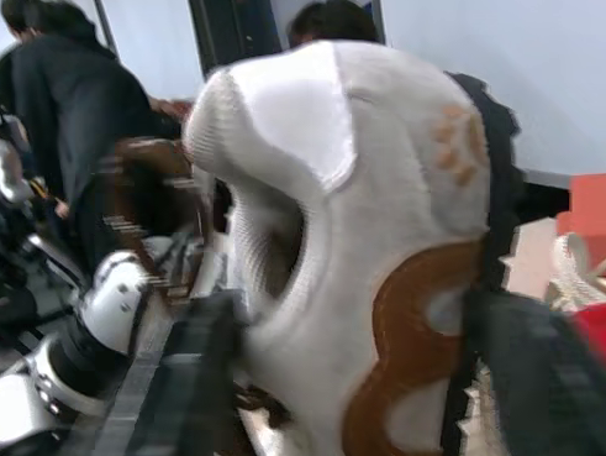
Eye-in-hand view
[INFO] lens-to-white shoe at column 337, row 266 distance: 0.09 m
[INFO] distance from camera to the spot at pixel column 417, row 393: 0.10 m
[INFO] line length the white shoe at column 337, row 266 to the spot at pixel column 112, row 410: 0.04 m
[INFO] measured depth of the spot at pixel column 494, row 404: 0.09 m
